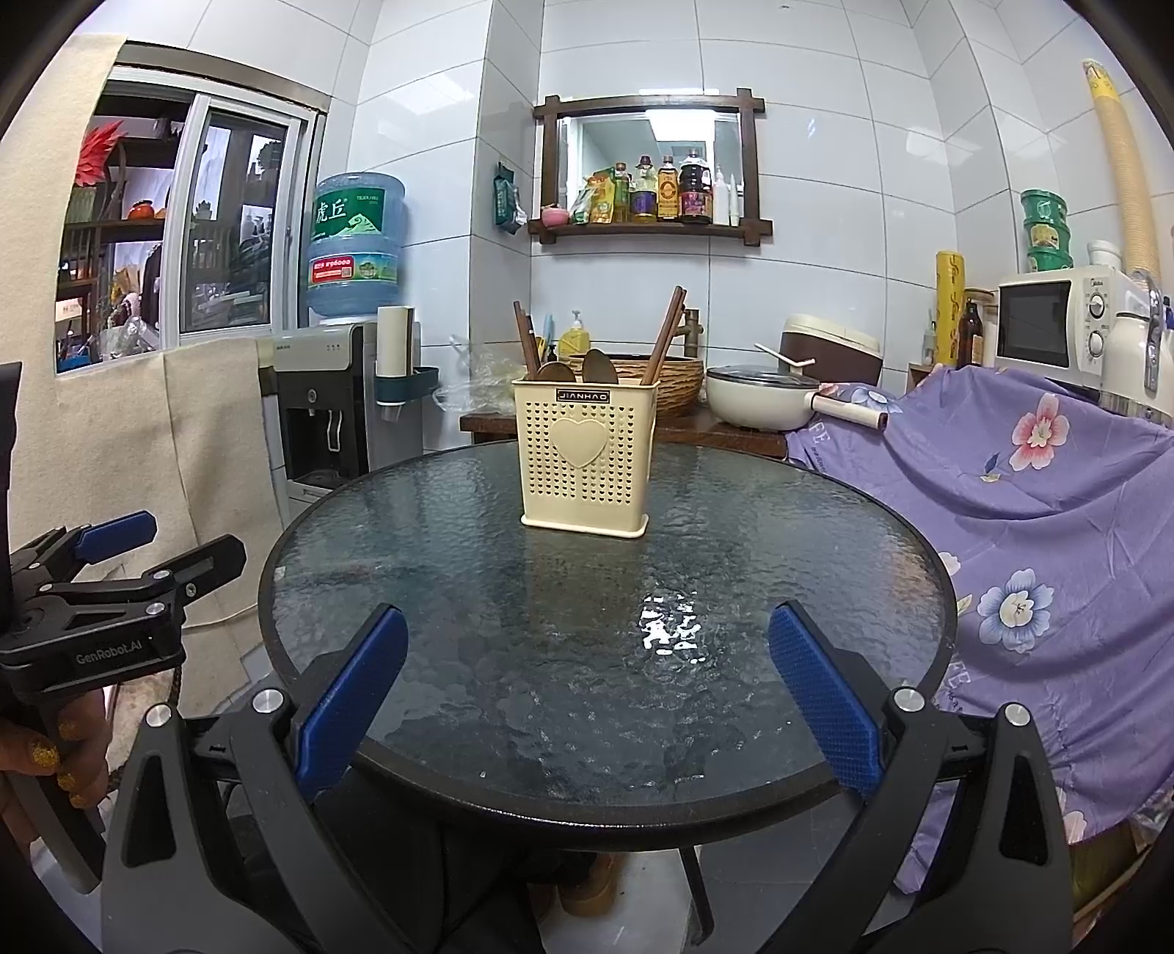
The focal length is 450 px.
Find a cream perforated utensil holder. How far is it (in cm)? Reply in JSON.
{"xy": [585, 453], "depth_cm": 45.1}
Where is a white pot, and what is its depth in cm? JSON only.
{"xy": [760, 401], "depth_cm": 92.3}
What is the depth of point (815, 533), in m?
0.48
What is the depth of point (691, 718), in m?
0.23
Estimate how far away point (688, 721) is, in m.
0.23
